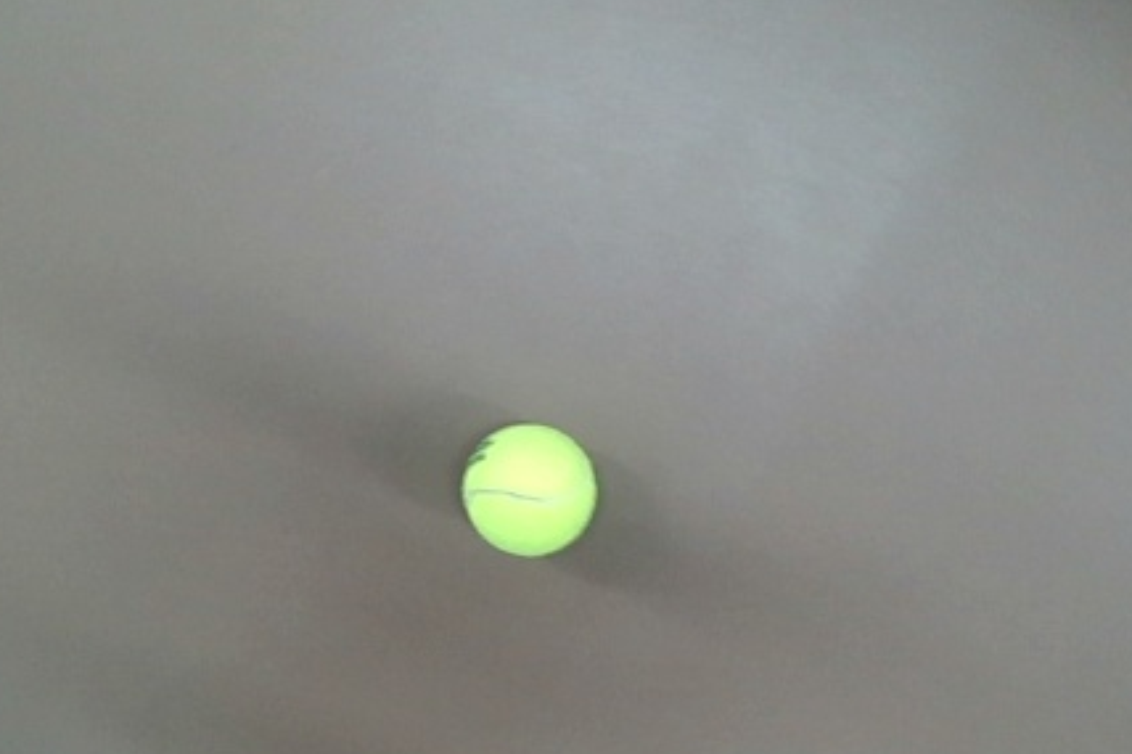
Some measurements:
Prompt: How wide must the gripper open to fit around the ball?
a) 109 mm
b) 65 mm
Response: b) 65 mm

